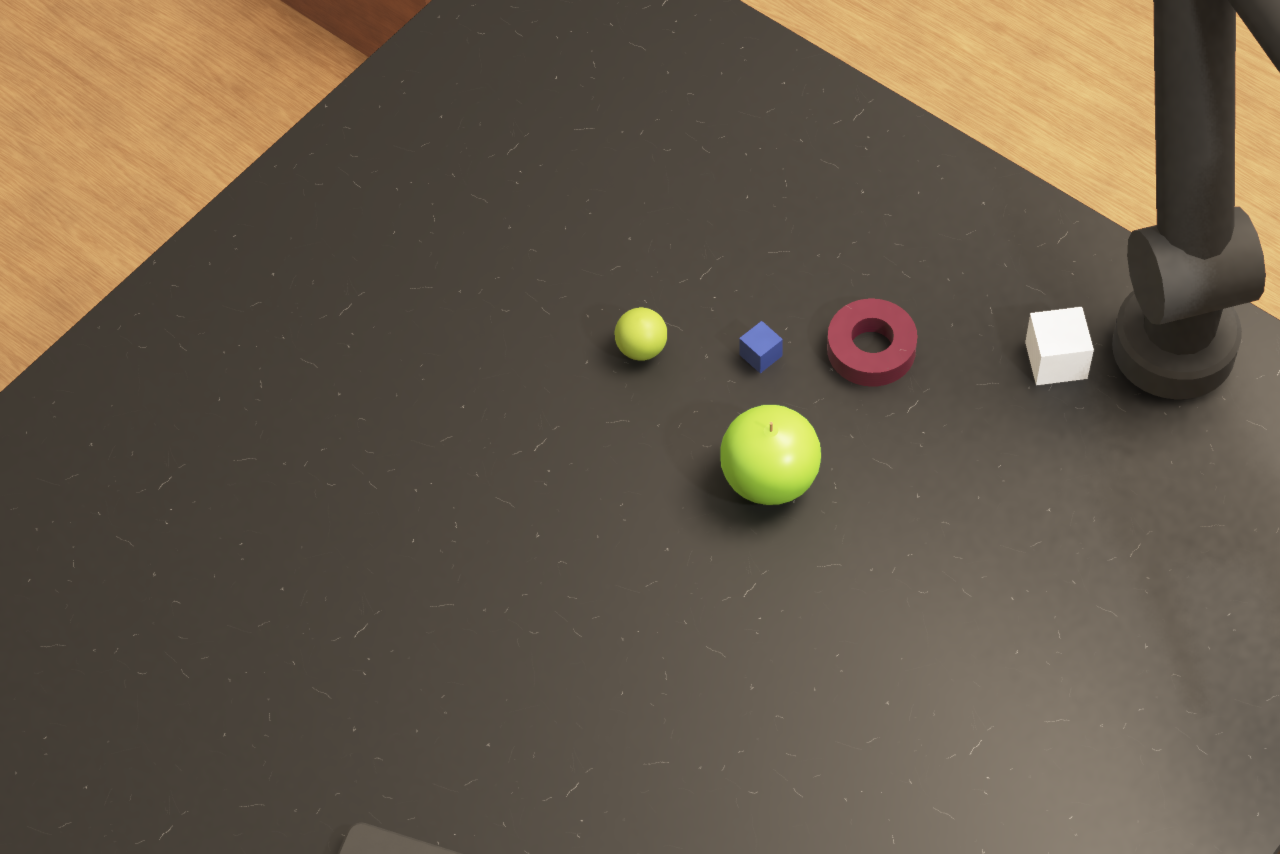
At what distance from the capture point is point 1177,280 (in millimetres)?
1802

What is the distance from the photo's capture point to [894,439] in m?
1.899

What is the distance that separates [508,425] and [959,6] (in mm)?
1534

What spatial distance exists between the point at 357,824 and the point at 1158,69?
2.451 feet

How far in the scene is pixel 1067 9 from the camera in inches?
128.08

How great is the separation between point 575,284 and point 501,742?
390 mm

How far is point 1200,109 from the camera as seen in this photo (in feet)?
5.687

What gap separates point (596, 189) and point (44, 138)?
4.511ft

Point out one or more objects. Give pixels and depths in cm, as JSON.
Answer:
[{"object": "ball", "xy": [641, 334], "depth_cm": 191.2}]

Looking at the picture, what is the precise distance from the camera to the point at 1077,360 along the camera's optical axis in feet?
6.227

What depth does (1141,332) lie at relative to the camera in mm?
1900

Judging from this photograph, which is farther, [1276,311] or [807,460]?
[1276,311]

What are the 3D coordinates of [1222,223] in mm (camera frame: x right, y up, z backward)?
(408, 142, -1792)

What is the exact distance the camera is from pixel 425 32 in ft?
6.957

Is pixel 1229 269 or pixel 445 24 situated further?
pixel 445 24

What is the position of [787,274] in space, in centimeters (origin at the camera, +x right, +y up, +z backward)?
(11.4, 11.8, -198.1)

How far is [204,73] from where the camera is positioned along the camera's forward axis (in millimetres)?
3242
